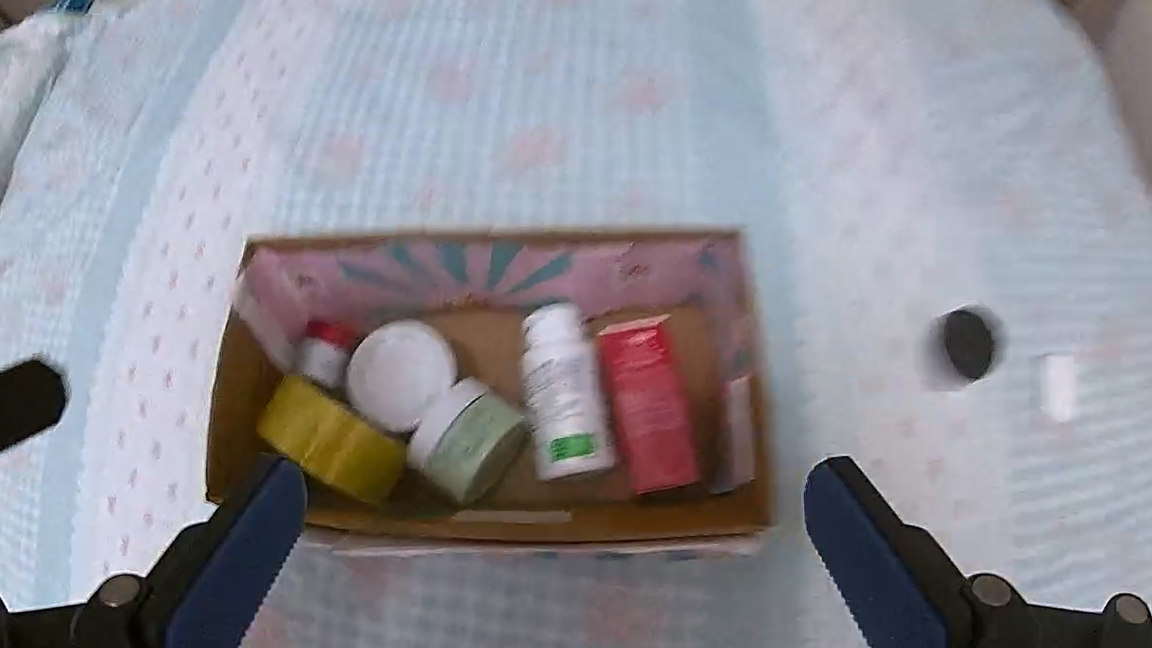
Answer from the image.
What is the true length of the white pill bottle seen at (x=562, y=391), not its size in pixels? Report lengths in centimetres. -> 10.8
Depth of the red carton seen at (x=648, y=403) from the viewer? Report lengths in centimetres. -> 34.8
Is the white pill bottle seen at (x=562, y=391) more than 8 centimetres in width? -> nope
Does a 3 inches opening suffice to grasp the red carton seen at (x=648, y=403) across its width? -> yep
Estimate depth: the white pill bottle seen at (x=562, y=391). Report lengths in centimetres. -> 35.1
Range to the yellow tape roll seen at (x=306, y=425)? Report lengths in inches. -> 12.2
